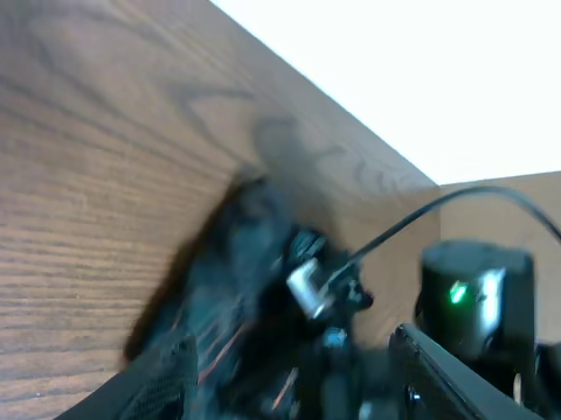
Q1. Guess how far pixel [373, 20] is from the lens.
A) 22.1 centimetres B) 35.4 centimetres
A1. B

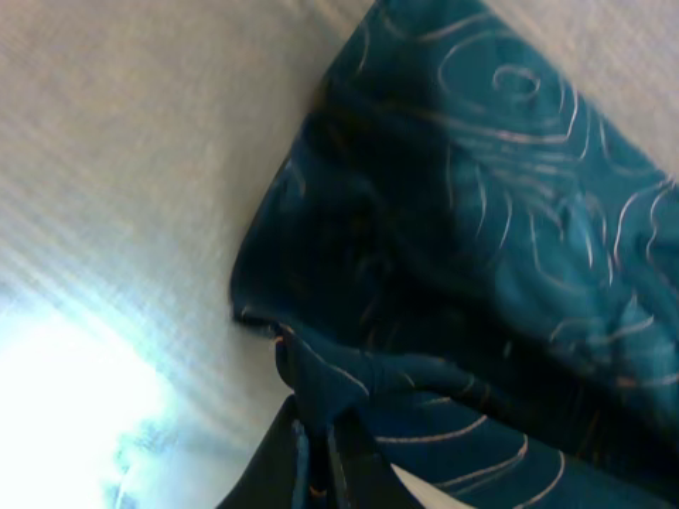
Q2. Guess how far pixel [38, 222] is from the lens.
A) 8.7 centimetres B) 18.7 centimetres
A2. B

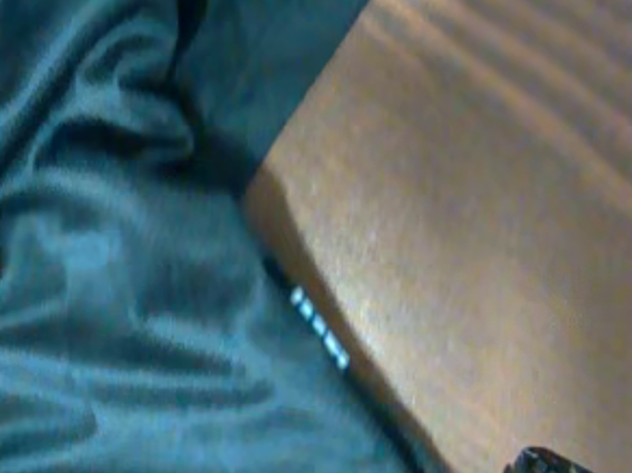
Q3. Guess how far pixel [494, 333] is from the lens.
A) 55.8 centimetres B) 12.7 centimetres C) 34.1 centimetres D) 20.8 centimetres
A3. D

